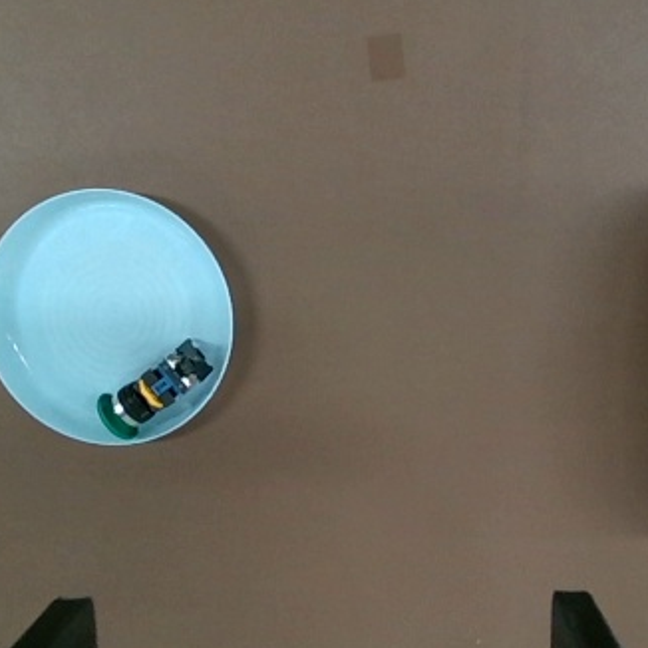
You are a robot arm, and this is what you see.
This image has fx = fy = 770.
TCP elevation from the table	15 inches.
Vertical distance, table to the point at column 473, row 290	0 inches.
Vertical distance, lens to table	21 inches.
